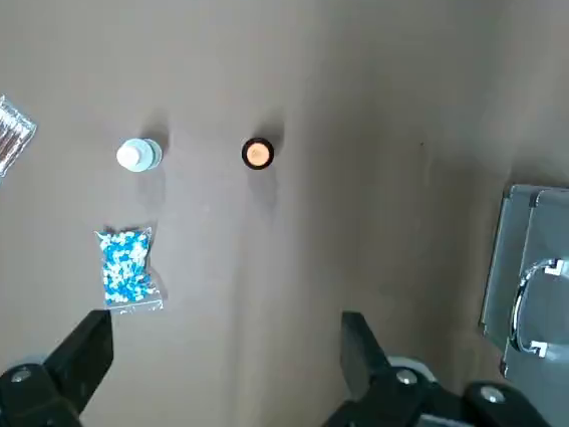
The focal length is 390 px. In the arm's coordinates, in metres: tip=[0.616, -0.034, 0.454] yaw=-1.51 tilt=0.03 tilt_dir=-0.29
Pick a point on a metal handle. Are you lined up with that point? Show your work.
Metal handle: pixel (550, 266)
Going straight down, the gripper lands at: (246, 196)
Error right in the image: about 0.338 m
Error up in the image: about -0.061 m
Image right, in the arm's axes = (cos(yaw), sin(yaw)) = (cos(-1.51), sin(-1.51)) = (0.061, -0.998)
Image up, in the arm's axes = (-sin(yaw), cos(yaw)) = (0.998, 0.061)
Move = error right * image right + error up * image up = 0.338 * (0.061, -0.998) + (-0.061) * (0.998, 0.061) = (-0.040, -0.341) m
Target = tip + move = (0.616, -0.034) + (-0.040, -0.341) = (0.576, -0.375) m
Distance to move = sqrt((-0.040)^2 + (-0.341)^2) = 0.343 m
Lined up (within 0.02 m)? 0.343 >= 0.02, so no
